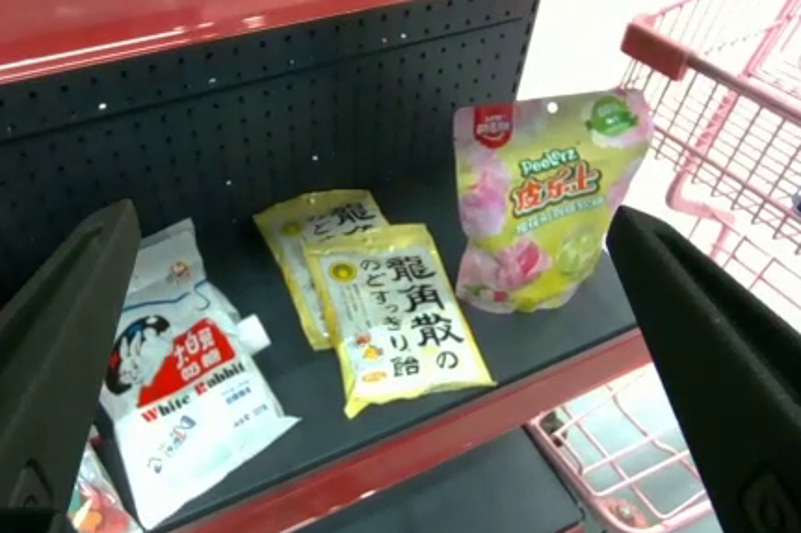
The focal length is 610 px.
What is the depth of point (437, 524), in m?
0.836
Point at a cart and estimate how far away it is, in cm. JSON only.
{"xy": [764, 56], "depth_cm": 76.5}
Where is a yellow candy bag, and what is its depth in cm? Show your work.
Position in the image: (409, 353)
Endpoints: (331, 332), (453, 300)
Apparent span = sqrt((453 - 331)^2 + (332 - 300)^2) = 126 px
Real span: about 12.0 cm
Distance = focal length * real span / apparent span = 610 * 12.0 / 126 = 58.1 cm
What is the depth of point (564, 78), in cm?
74.5
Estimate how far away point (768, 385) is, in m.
0.084
